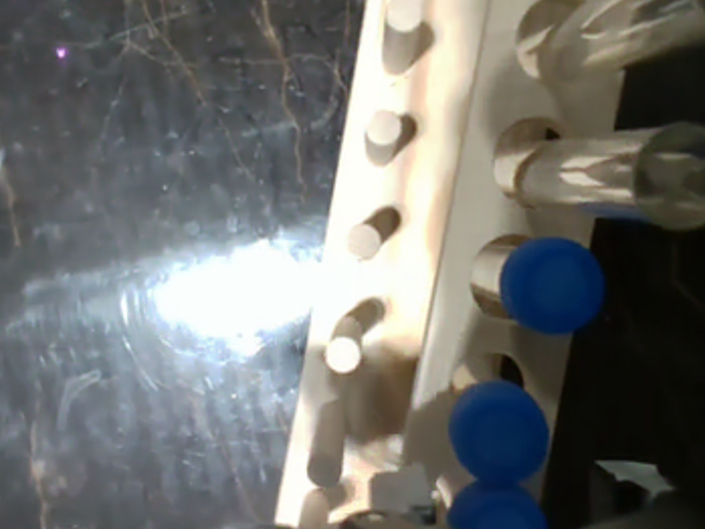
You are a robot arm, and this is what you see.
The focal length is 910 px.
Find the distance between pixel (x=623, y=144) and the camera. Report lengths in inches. Around 6.0 inches.
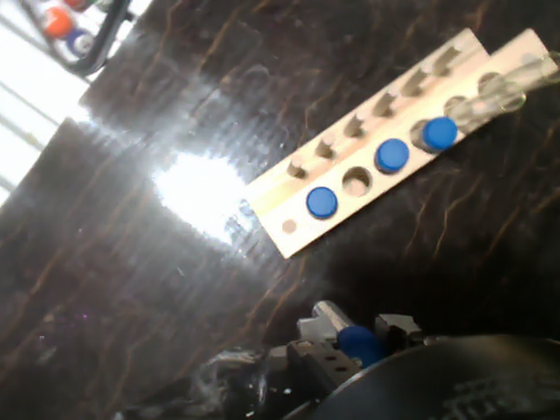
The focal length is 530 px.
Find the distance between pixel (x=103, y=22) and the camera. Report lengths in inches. Around 17.5 inches.
